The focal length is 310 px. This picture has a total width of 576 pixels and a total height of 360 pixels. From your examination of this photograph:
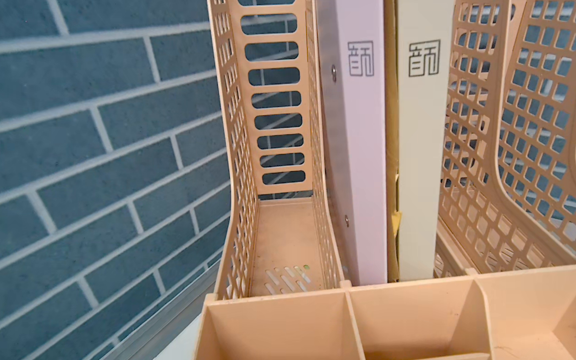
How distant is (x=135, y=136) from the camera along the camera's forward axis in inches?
11.92

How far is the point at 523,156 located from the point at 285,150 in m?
0.281

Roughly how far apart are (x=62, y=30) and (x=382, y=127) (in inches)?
9.42

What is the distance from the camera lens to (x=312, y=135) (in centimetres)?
36.0

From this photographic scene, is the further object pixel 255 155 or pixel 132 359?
pixel 255 155

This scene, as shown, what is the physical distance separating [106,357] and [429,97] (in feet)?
1.191

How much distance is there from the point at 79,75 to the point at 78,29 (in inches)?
1.17

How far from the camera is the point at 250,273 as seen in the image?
0.318 metres

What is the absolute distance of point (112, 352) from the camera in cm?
31.5

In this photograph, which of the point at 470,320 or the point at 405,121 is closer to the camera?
the point at 405,121

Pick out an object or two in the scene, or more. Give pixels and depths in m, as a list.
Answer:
- file organiser (414, 317): 0.176 m

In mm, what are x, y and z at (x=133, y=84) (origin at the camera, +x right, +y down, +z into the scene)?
(-131, -74, 292)

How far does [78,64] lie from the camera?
0.258 metres

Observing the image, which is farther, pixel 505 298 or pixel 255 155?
pixel 255 155

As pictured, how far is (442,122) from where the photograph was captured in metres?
0.134

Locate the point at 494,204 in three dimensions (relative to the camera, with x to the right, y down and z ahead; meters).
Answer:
(0.207, 0.024, 0.287)

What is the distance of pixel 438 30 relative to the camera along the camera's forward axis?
0.392ft

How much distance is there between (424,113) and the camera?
134mm
